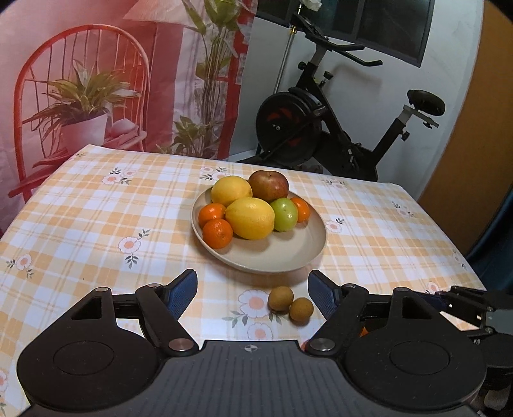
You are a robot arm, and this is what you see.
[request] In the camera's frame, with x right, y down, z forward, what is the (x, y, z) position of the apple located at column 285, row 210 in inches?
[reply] [1.9, -0.4, 13.2]
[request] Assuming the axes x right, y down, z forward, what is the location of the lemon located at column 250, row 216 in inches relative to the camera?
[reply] [0.0, -0.1, 11.9]
